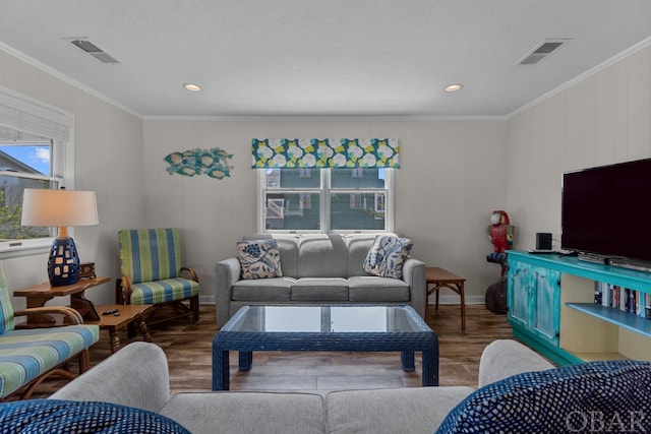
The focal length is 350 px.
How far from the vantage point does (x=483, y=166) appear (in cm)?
457

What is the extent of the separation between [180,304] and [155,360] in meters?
2.82

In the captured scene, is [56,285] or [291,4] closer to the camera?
[291,4]

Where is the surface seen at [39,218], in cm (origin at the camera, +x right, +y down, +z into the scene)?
(-214, 1, 263)

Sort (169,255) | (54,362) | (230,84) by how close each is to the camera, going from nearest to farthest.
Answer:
(54,362), (230,84), (169,255)

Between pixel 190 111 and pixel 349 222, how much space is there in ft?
7.94

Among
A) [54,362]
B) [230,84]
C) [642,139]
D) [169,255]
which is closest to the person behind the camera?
[54,362]

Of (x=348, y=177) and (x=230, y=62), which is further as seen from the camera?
(x=348, y=177)

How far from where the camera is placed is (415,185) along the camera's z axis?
4.58m

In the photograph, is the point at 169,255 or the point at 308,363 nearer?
the point at 308,363

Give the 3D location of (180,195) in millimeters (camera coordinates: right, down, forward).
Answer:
(-1882, -277, 4570)

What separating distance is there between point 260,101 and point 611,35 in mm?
3077

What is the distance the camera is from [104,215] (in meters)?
3.82

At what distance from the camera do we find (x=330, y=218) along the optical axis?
15.2 feet

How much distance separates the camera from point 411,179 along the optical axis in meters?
4.58

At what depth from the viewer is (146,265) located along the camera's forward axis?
3.82 m

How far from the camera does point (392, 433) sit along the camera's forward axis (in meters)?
1.12

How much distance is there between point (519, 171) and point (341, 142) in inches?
86.4

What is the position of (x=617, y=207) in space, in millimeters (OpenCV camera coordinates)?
(2015, -63, 2426)

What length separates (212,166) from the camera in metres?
4.57

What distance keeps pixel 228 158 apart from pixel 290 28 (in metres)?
2.47

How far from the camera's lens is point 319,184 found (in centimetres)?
465

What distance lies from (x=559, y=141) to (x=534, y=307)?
1.70 metres
